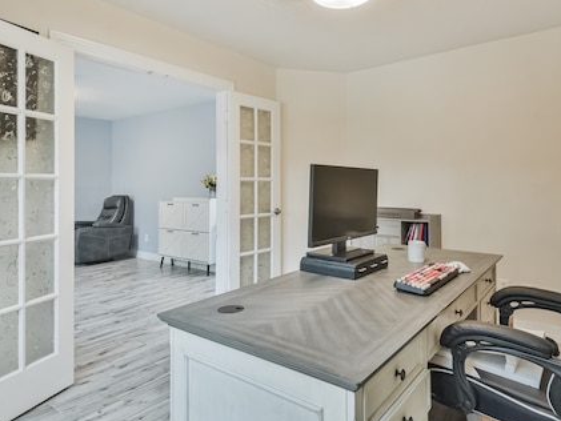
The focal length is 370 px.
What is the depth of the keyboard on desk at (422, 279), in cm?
156.4
